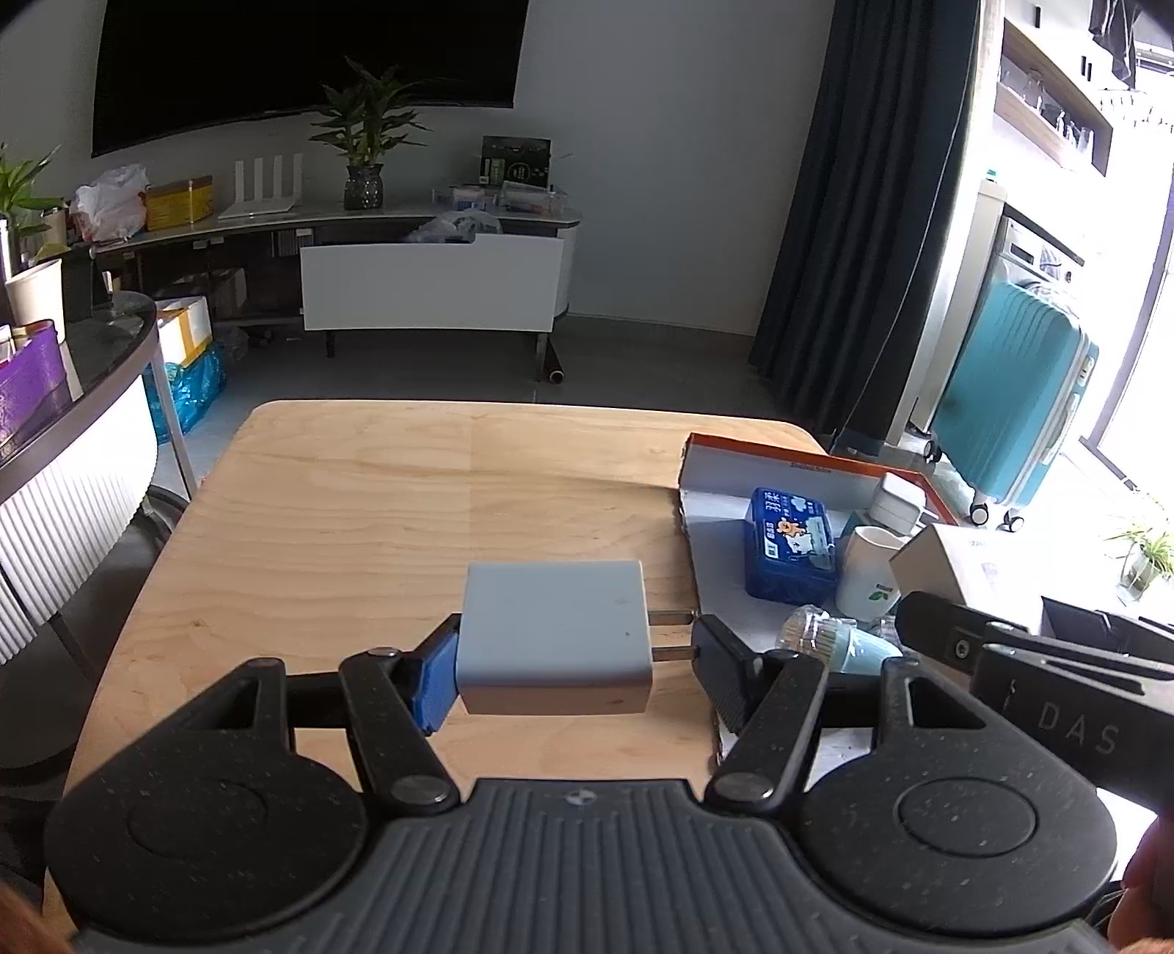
Is it correct to say that the blue tissue pack sits farther from the camera than the white charger? -> yes
For a viewer looking at a mirror reflection of this photo, which item sits on the left-hand side, the white charger or the white cup? -> the white cup
A robot must reject the incorrect claim about distance to the camera. Which does it reject: the white cup is nearer or the white charger is nearer? -> the white cup is nearer
Someone behind the camera has a finger on the blue tissue pack. Should I tell them to slide it right or left to reach the white charger? -> left
